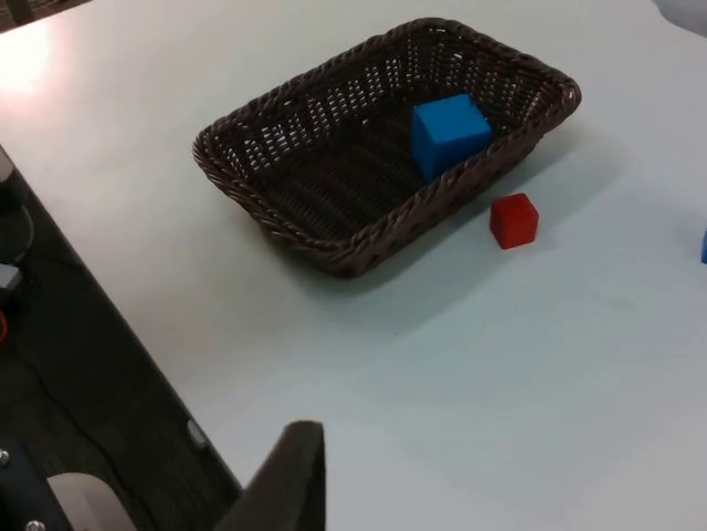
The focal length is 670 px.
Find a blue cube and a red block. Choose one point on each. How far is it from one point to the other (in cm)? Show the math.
Blue cube: pixel (450, 127), depth ≈ 54.1 cm
Red block: pixel (514, 215), depth ≈ 52.0 cm
Difference in the image plane ≈ 8.6 cm
Depth difference = 54.1 - 52.0 = 2.1 cm
Distance = √(difference in the image plane² + depth difference²) = √(8.6² + 2.1²) = 8.9 cm
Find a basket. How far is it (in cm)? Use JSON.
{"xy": [313, 157], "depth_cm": 60.9}
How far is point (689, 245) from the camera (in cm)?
52.9
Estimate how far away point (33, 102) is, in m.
0.708
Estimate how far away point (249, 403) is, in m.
0.454
